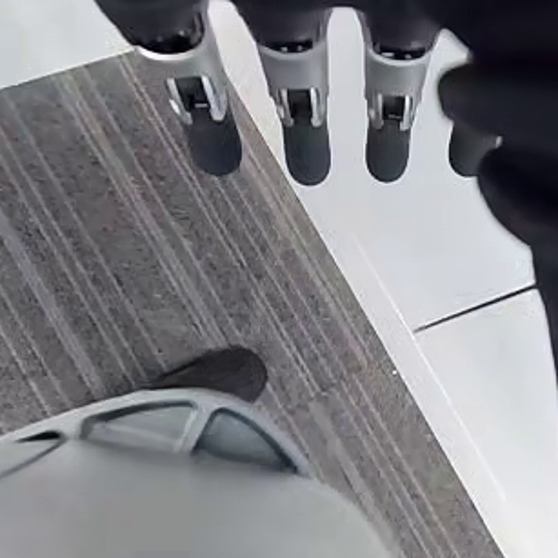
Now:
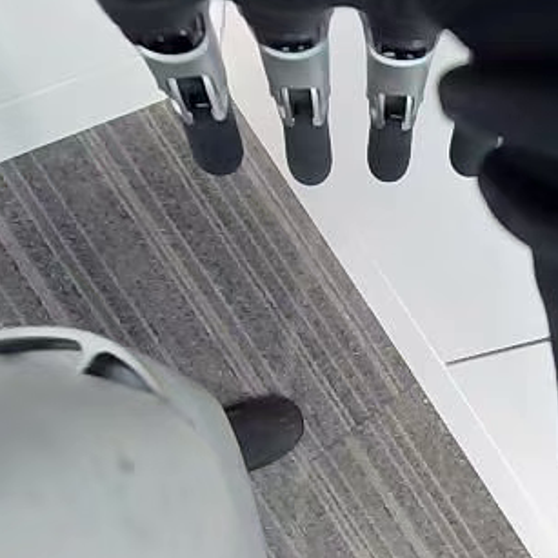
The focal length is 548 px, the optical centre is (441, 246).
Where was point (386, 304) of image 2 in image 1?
[359, 270]
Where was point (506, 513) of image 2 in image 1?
[469, 491]
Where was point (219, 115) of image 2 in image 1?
on the gripper
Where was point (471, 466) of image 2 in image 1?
[437, 441]
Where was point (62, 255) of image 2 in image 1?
[28, 196]
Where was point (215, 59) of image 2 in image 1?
on the gripper
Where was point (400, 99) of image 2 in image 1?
on the gripper
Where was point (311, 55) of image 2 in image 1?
on the gripper
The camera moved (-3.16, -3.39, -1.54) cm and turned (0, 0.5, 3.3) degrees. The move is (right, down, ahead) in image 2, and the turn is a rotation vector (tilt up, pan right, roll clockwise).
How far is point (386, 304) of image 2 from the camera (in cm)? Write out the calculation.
In image 1: (359, 270)
Lens distortion: small
Corrected for the turn = (359, 270) rotated by (0, -0.5, -3.3) degrees = (356, 275)
Disparity in x = 356 − 386 = -30 px
Pixels from centre = 356 − 441 = -85 px
Depth = (focal length × move right − pixels from centre × move ahead) ÷ disparity = (548 × (-3.16) − (-85) × (-1.54)) ÷ (-30) = (-1731.68 − 130.9) ÷ (-30) = -1862.58 ÷ (-30) = 62.1 cm
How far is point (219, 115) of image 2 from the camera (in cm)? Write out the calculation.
In image 1: it moves with the camera, so can't triangulate
Estimated depth ≈ 15.3 cm
